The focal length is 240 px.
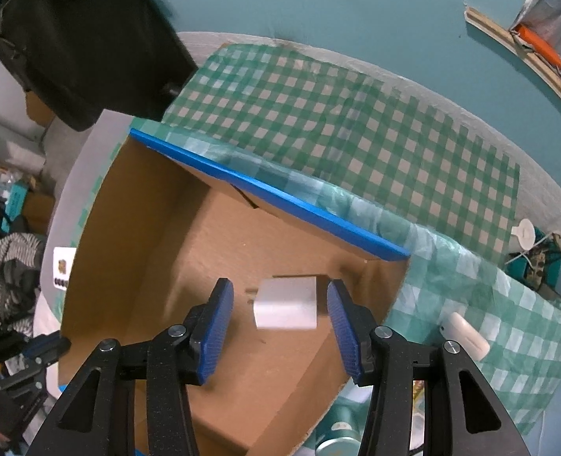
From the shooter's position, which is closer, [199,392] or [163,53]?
[199,392]

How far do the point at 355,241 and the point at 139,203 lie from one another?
0.651ft

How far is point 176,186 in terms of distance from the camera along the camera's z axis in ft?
0.820

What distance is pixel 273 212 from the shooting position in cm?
21.8

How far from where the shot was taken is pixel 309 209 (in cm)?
12.6

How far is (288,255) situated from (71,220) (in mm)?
370

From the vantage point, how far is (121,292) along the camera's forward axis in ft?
0.744

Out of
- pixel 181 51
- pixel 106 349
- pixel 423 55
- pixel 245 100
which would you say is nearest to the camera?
pixel 106 349

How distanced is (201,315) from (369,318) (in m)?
0.064

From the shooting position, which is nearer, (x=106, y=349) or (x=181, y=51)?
(x=106, y=349)

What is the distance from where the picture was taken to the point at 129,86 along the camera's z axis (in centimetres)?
69.6

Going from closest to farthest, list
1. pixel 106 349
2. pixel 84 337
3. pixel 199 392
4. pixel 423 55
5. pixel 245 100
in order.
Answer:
pixel 106 349 < pixel 84 337 < pixel 199 392 < pixel 423 55 < pixel 245 100

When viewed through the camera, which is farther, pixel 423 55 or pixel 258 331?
pixel 423 55

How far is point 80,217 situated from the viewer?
0.294 m

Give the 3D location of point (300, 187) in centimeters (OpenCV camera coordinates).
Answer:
(2.0, -4.1, 24.3)

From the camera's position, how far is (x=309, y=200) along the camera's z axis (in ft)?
0.787

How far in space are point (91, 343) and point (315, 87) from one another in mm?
775

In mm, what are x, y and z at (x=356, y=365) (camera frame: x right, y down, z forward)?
(25, 45, 67)

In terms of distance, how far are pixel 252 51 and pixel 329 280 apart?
2.662 feet

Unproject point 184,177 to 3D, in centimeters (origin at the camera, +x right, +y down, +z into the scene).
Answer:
(-10.8, -5.6, 25.5)

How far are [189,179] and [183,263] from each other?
9.6 cm

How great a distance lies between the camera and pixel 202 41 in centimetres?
75.0

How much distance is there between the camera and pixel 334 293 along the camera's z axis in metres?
0.105
